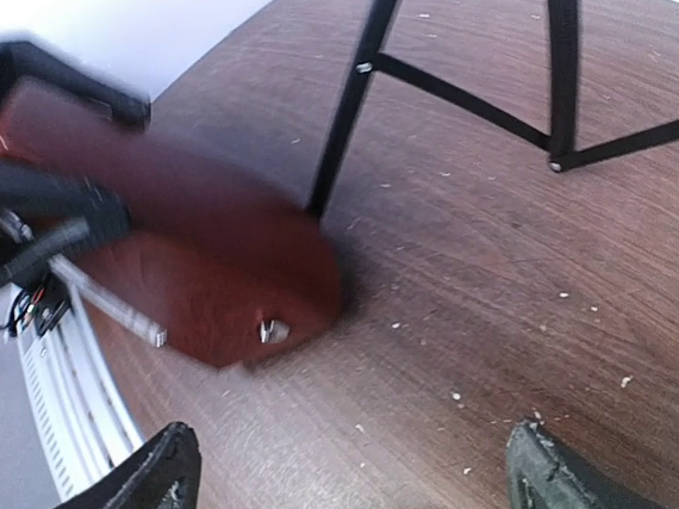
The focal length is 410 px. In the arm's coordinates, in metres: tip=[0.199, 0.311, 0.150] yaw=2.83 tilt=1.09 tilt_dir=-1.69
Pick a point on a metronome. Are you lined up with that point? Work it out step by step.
Metronome: pixel (197, 271)
Going straight down, the gripper lands at: (437, 467)
Gap right in the image ≈ -0.081 m
Gap up in the image ≈ 0.080 m
Image right, in the arm's axes = (cos(yaw), sin(yaw)) = (cos(2.83), sin(2.83)) = (-0.952, 0.307)
Image up, in the arm's axes = (-sin(yaw), cos(yaw)) = (-0.307, -0.952)
Move = gap right * image right + gap up * image up = -0.081 * (-0.952, 0.307) + 0.080 * (-0.307, -0.952) = (0.053, -0.101) m
Goal = tip + move = (0.199, 0.311) + (0.053, -0.101) = (0.252, 0.210) m
Length of the move = sqrt(0.053^2 + (-0.101)^2) = 0.114 m
Lined up (within 0.02 m)? 0.114 >= 0.02, so no
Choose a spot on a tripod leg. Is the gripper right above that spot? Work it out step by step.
Tripod leg: pixel (350, 104)
Going straight down, the gripper lands at: (437, 467)
Gap right in the image ≈ -0.004 m
Gap up in the image ≈ 0.162 m
Image right, in the arm's axes = (cos(yaw), sin(yaw)) = (cos(2.83), sin(2.83)) = (-0.952, 0.307)
Image up, in the arm's axes = (-sin(yaw), cos(yaw)) = (-0.307, -0.952)
Move = gap right * image right + gap up * image up = -0.004 * (-0.952, 0.307) + 0.162 * (-0.307, -0.952) = (-0.046, -0.155) m
Goal = tip + move = (0.199, 0.311) + (-0.046, -0.155) = (0.153, 0.156) m
Length of the move = sqrt((-0.046)^2 + (-0.155)^2) = 0.162 m
Lined up (within 0.02 m)? 0.162 >= 0.02, so no
